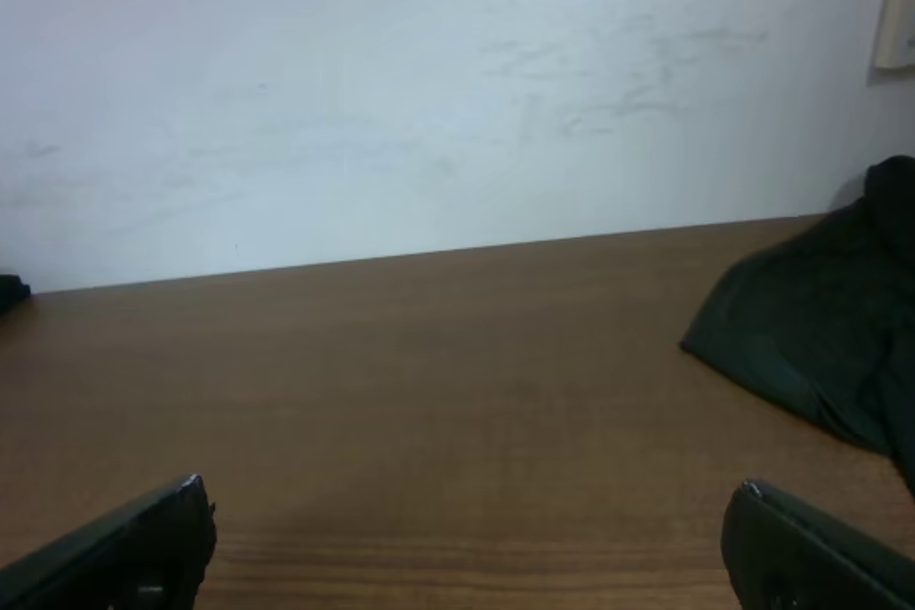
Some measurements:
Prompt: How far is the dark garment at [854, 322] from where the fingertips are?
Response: roughly 414 mm

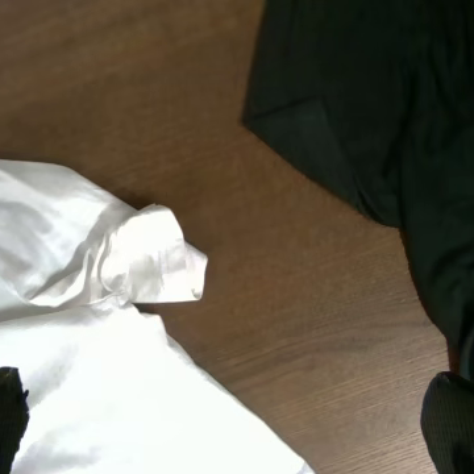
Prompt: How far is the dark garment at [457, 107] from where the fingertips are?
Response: roughly 319 mm

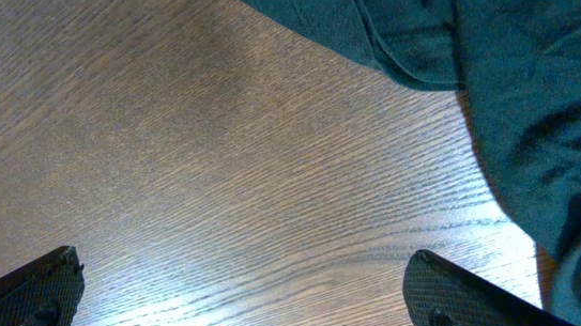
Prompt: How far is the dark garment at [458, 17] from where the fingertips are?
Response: roughly 138 mm

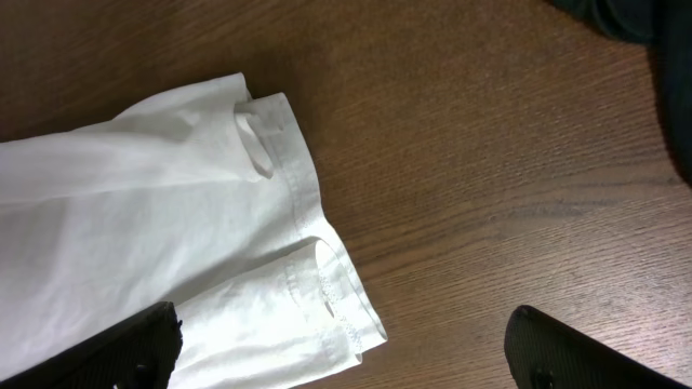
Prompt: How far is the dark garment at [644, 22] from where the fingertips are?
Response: roughly 214 mm

